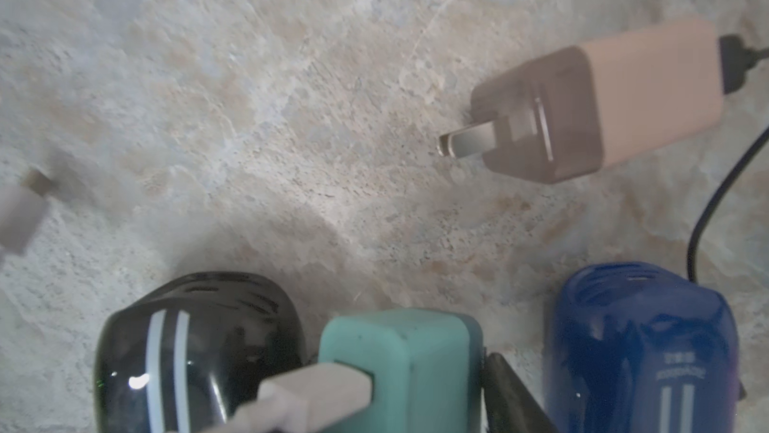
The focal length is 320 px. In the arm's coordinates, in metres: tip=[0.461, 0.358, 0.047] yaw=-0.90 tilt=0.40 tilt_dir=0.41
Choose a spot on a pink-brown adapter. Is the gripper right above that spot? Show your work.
Pink-brown adapter: pixel (605, 103)
Where the gripper would land: (399, 328)
Gap right in the picture ≈ 0.040 m
Gap up in the picture ≈ 0.069 m
Picture right, in the arm's axes = (cos(yaw), sin(yaw)) = (cos(-0.90), sin(-0.90)) = (0.622, -0.783)
Picture up, in the arm's axes = (-sin(yaw), cos(yaw)) = (0.783, 0.622)
Move = gap right × picture right + gap up × picture up = 0.040 × (0.622, -0.783) + 0.069 × (0.783, 0.622) = (0.079, 0.012) m
Goal = tip + move = (0.461, 0.358) + (0.079, 0.012) = (0.540, 0.370) m
Distance to move = √(0.079² + 0.012²) = 0.080 m
Lined up (within 0.02 m)? 0.080 ≥ 0.02, so no
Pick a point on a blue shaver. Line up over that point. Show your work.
Blue shaver: pixel (639, 353)
Where the gripper would land: (399, 328)
Gap right in the picture ≈ 0.065 m
Gap up in the picture ≈ 0.007 m (measured parallel to the ground, though from here the point appears below the landing spot)
Picture right, in the arm's axes = (cos(yaw), sin(yaw)) = (cos(-0.90), sin(-0.90)) = (0.622, -0.783)
Picture up, in the arm's axes = (-sin(yaw), cos(yaw)) = (0.783, 0.622)
Move = gap right × picture right + gap up × picture up = 0.065 × (0.622, -0.783) + 0.007 × (0.783, 0.622) = (0.046, -0.047) m
Goal = tip + move = (0.461, 0.358) + (0.046, -0.047) = (0.507, 0.311) m
Distance to move = √(0.046² + (-0.047)²) = 0.066 m
Lined up already (within 0.02 m)? 0.066 ≥ 0.02, so no
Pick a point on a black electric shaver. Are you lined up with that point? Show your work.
Black electric shaver: pixel (197, 356)
Where the gripper would land: (399, 328)
Gap right in the picture ≈ -0.052 m
Gap up in the picture ≈ 0.012 m (measured parallel to the ground, though from here the point appears below the landing spot)
Picture right, in the arm's axes = (cos(yaw), sin(yaw)) = (cos(-0.90), sin(-0.90)) = (0.622, -0.783)
Picture up, in the arm's axes = (-sin(yaw), cos(yaw)) = (0.783, 0.622)
Move = gap right × picture right + gap up × picture up = -0.052 × (0.622, -0.783) + 0.012 × (0.783, 0.622) = (-0.023, 0.048) m
Goal = tip + move = (0.461, 0.358) + (-0.023, 0.048) = (0.438, 0.406) m
Distance to move = √((-0.023)² + 0.048²) = 0.053 m
Lined up (within 0.02 m)? 0.053 ≥ 0.02, so no
